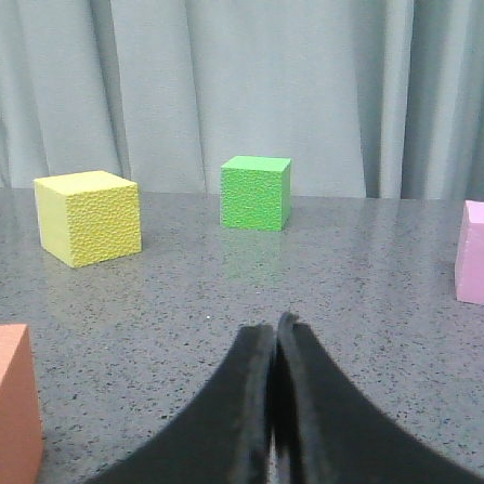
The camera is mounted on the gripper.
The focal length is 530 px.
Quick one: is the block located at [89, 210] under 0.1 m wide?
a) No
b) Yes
b
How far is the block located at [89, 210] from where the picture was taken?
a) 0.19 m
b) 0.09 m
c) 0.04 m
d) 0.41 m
d
